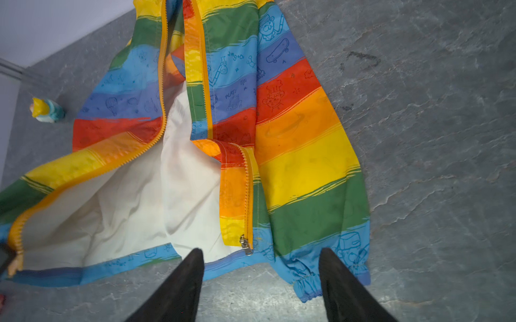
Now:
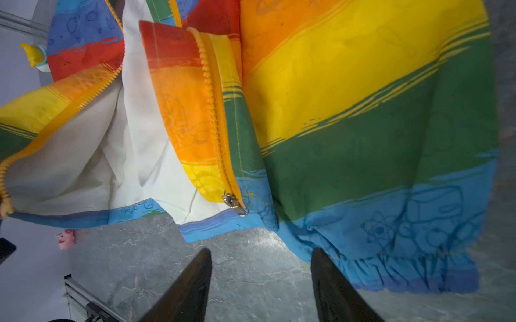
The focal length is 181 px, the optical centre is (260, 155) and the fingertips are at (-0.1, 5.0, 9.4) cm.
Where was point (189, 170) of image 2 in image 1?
[223, 222]
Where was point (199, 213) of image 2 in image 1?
[214, 255]
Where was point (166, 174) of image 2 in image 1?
[197, 225]
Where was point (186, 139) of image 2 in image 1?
[229, 203]
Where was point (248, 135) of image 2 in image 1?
[263, 203]
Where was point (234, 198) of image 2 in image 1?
[247, 241]
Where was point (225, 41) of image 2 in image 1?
[252, 152]
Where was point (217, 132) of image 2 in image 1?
[247, 200]
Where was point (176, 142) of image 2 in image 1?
[223, 205]
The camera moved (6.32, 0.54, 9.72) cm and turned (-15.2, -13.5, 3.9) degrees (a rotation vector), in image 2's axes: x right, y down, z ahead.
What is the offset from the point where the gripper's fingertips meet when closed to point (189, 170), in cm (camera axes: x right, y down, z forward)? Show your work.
Match in image 1: (223, 222)
Lens distortion: small
Without the rotation = (223, 222) rotated by (15.2, 13.5, -3.9) degrees = (270, 171)
Parallax in x = 270 − 189 = 81 px
Pixels from centre = 270 − 260 = 10 px
Depth = (focal length × move right − pixels from centre × move ahead) / parallax = (181 × 6.32 − 10 × 9.72) / 81 = (1143.92 − 97.2) / 81 = 1046.72 / 81 = 12.9 cm
Right of the camera = (x − centre x) × depth / focal length = (189 − 260) × 12.9 / 181 = -5.1 cm
Down from the camera = (y − centre y) × depth / focal length = (170 − 155) × 12.9 / 181 = 1.1 cm
From the fingertips = (right, down, depth) − fingertips = (-5.1, 1.1, 12.9) − (-0.1, 5.0, 9.4) = (-5.0, -3.9, 3.5) cm
If I closed now, would that point be between the fingertips? no
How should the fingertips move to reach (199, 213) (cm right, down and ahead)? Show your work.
Match in image 1: (214, 255)
Lens distortion: small
Without the rotation = (214, 255) rotated by (15.2, 13.5, -3.9) degrees = (265, 199)
Parallax in x = 265 − 199 = 66 px
Pixels from centre = 265 − 260 = 5 px
Depth = (focal length × move right − pixels from centre × move ahead) / parallax = (181 × 6.32 − 5 × 9.72) / 66 = (1143.92 − 48.6) / 66 = 1095.32 / 66 = 16.6 cm
Right of the camera ≈ -5.6 cm
Down from the camera ≈ 5.0 cm
From the fingertips = (right, down, depth) − fingertips = (-5.6, 5.0, 16.6) − (-0.1, 5.0, 9.4) = (-5.5, 0.0, 7.2) cm
If I closed now, would that point be between the fingertips? no
